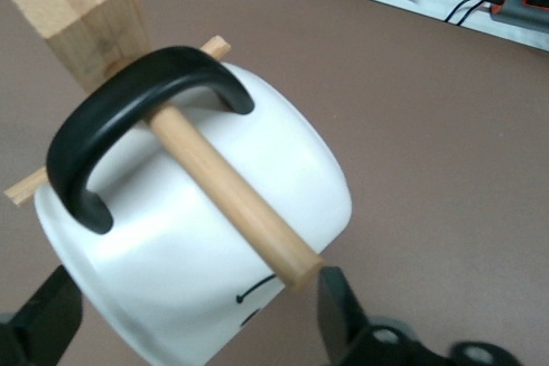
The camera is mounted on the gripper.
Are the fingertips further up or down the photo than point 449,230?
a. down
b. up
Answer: a
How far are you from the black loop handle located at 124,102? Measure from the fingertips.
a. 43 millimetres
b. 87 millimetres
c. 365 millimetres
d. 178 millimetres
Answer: b
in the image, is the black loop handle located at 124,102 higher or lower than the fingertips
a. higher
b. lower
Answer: a
